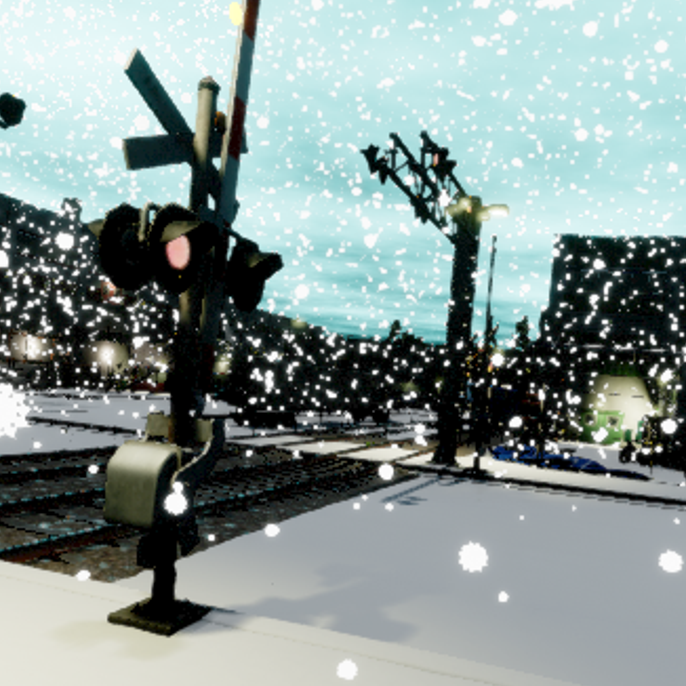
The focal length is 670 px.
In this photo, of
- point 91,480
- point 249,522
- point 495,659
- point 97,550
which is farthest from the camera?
point 91,480

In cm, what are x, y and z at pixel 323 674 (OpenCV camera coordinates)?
(-16, 276, 541)

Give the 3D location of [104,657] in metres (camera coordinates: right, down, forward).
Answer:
(-1.94, 2.60, 5.50)

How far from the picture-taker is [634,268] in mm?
47338

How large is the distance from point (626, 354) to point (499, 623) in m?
42.1

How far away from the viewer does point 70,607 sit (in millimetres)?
6612

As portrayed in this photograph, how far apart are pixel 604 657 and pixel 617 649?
1.19 feet

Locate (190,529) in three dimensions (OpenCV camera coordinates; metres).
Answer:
(-1.38, 1.72, 6.16)

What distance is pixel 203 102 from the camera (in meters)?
6.69

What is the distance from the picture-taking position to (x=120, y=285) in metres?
6.11

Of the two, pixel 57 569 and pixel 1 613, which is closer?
pixel 1 613

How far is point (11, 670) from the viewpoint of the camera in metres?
5.17

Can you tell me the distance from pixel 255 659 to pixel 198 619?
3.41 ft

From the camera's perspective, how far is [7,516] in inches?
416

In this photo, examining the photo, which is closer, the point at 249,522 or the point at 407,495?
the point at 249,522

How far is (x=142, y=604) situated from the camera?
21.6 feet

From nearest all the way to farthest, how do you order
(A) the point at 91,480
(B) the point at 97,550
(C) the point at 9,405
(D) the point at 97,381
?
(C) the point at 9,405 < (B) the point at 97,550 < (A) the point at 91,480 < (D) the point at 97,381

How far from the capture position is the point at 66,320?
63199 millimetres

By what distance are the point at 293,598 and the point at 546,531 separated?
293 inches

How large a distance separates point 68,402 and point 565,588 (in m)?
39.2

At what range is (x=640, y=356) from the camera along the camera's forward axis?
149ft

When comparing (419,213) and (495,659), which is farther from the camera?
(419,213)

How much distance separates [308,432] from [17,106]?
18204mm
